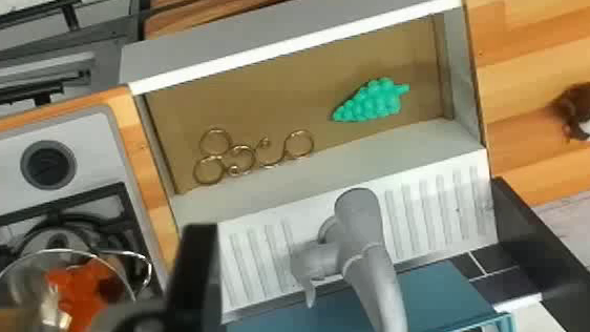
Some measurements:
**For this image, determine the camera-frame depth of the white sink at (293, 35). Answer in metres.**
0.779 m

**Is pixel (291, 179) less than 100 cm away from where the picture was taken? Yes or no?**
yes

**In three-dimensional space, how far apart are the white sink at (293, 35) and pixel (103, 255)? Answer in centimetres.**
28.9 cm

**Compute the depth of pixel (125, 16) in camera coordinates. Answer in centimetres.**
108.1 cm

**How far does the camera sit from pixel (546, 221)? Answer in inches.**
31.2 in

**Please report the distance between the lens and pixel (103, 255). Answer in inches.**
29.5 in

